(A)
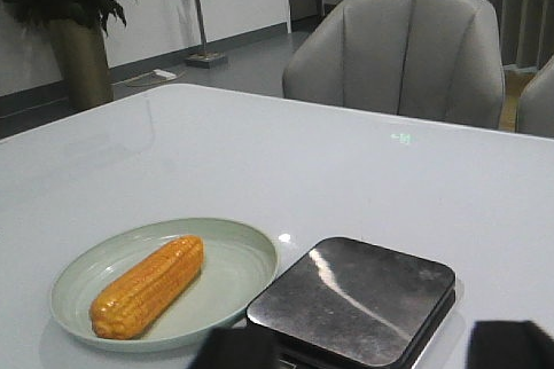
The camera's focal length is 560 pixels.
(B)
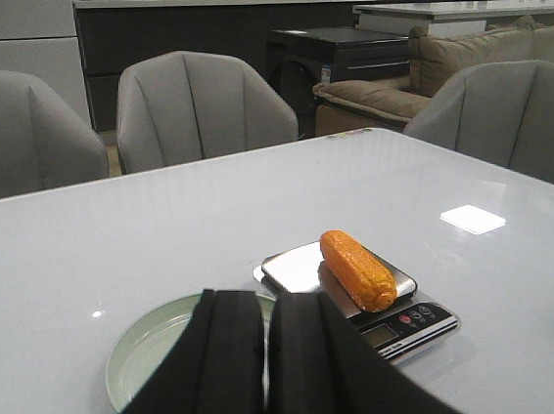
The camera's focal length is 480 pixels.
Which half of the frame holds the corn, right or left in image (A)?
left
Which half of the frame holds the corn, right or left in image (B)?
right
